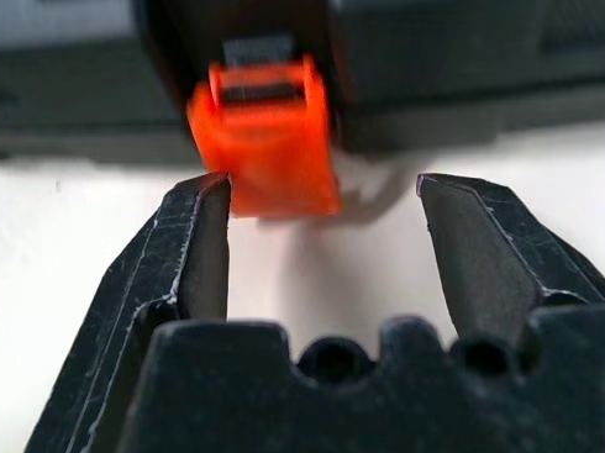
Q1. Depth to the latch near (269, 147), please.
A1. Somewhere near 106 mm.

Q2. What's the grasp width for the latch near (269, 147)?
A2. 30 mm wide.

